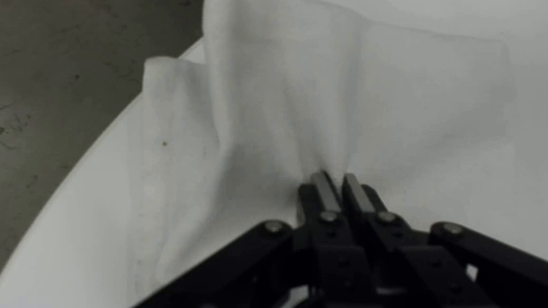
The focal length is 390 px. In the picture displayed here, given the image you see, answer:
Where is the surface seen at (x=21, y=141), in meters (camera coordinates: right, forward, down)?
(-0.633, 0.949, -0.032)

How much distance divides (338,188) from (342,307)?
0.086 m

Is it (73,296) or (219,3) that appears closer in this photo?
(219,3)

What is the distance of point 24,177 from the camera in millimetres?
941

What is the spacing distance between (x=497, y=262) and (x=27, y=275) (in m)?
0.210

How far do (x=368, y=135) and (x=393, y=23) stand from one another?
0.228ft

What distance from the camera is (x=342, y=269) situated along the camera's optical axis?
9.5 centimetres

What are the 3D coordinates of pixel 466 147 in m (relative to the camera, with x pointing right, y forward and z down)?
(0.090, 0.184, -0.003)

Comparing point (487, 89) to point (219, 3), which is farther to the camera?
point (487, 89)

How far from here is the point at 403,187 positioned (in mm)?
177

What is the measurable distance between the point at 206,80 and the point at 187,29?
2.867 ft

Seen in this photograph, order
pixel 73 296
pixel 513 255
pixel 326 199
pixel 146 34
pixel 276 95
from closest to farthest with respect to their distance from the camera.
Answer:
pixel 513 255
pixel 326 199
pixel 276 95
pixel 73 296
pixel 146 34

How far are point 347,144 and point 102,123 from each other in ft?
2.994

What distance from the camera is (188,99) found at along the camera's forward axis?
174mm

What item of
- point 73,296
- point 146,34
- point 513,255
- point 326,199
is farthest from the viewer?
point 146,34

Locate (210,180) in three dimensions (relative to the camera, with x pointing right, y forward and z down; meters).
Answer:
(-0.027, 0.163, 0.011)

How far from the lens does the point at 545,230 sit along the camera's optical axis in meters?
0.191

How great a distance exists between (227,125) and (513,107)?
13.9 centimetres

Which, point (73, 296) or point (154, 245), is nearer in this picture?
point (154, 245)

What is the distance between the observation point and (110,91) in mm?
961

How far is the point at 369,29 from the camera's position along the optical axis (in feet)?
0.582

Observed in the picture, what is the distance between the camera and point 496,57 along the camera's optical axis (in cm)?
18.6

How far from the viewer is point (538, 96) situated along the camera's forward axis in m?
0.197
